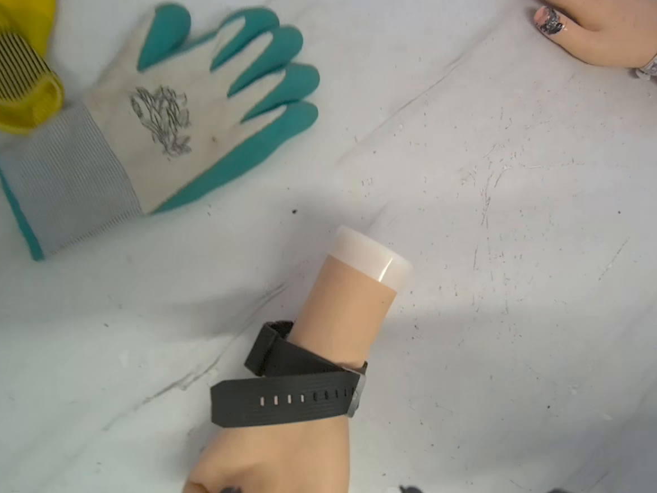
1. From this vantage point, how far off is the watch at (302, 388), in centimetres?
~19.1 centimetres
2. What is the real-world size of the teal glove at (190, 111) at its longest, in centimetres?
~21.8 centimetres
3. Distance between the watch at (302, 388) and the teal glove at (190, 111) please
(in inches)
~7.5 inches
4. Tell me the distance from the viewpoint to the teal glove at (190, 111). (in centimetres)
~25.6 centimetres
